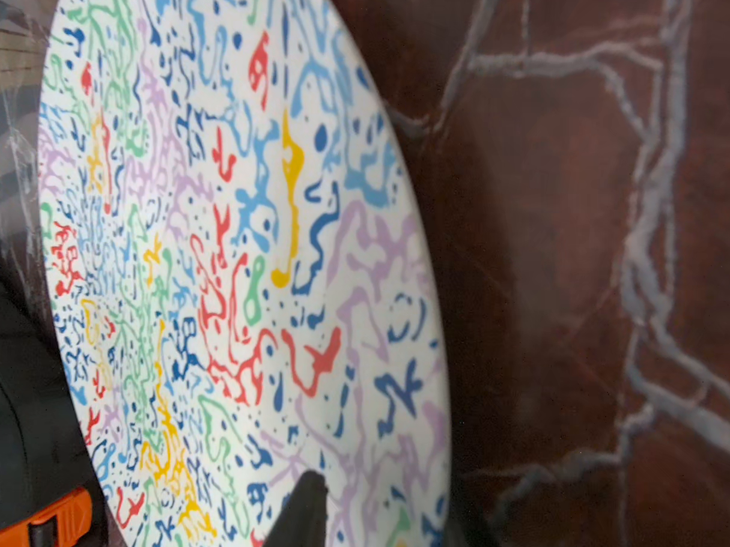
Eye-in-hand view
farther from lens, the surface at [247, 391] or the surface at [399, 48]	the surface at [247, 391]
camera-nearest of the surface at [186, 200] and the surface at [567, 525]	the surface at [567, 525]
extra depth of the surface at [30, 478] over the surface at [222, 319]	0.082 m
